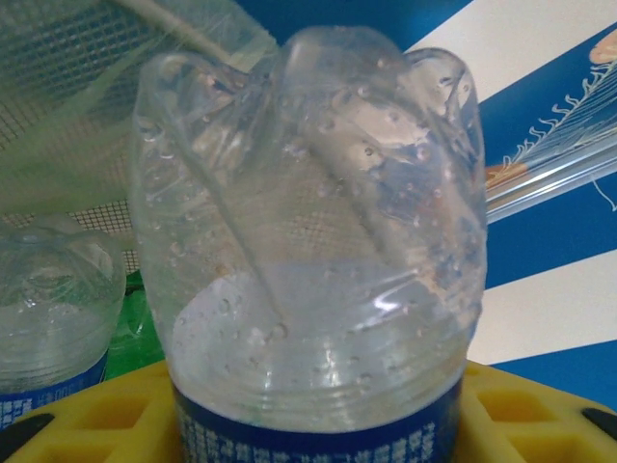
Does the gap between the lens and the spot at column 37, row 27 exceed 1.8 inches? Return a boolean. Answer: true
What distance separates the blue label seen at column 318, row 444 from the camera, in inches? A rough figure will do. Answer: 2
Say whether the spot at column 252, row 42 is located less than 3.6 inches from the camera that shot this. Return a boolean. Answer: false
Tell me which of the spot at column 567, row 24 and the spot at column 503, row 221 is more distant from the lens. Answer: spot at column 503, row 221
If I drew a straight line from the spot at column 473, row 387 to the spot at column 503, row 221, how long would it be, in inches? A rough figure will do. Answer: 24
